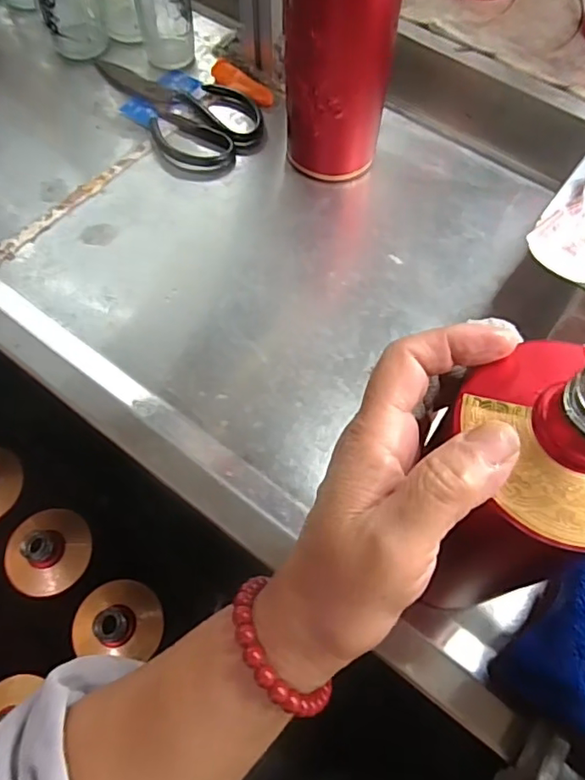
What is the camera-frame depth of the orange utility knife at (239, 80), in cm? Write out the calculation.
Edge pixels: (211, 67), (274, 101)
True size across the line of sight ≈ 7.2 cm
Size in the image = √((274 − 211)² + (101 − 67)²) = 72 px
Focal length ≈ 560 px
Depth = focal length × true size ÷ size in the image = 560 × 7.2 ÷ 72 = 56.0 cm
